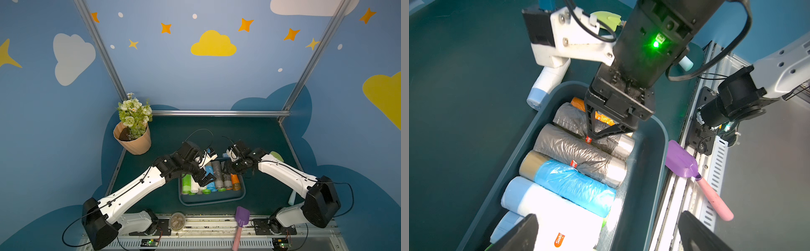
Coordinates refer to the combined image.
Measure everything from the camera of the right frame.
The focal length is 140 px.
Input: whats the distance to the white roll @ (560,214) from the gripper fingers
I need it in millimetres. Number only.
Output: 138
